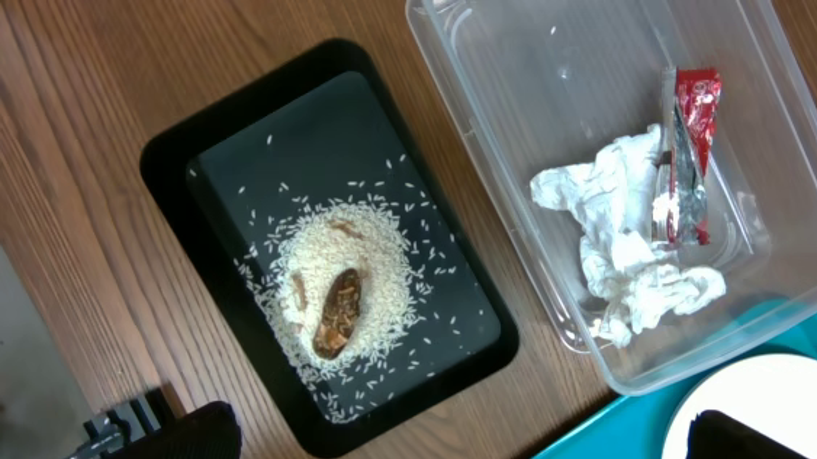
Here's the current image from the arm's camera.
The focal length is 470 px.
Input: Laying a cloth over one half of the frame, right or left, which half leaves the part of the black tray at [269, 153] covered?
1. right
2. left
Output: 2.
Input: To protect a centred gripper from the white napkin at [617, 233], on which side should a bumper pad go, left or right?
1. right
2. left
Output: 1.
